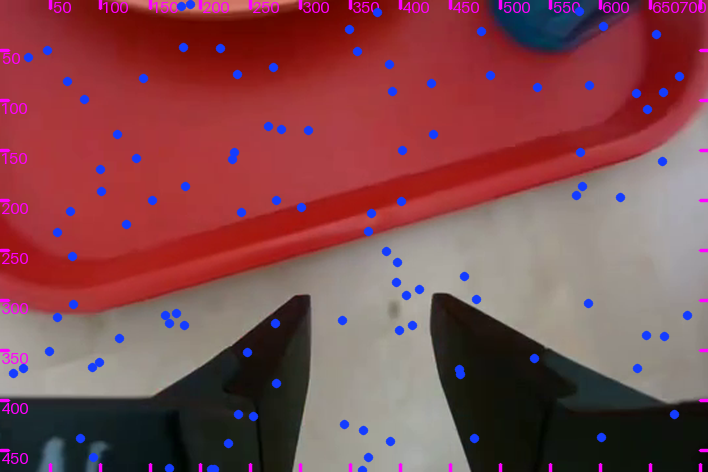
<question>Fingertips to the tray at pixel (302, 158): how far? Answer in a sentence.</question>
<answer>From the end effector fingertips to the tray at pixel (302, 158) it is 9.5 cm.</answer>
